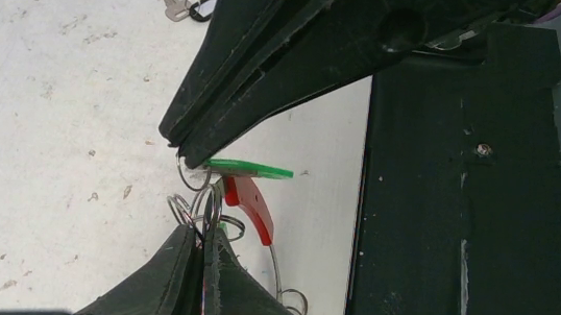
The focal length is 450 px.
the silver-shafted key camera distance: 40.5 centimetres
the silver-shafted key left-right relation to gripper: left
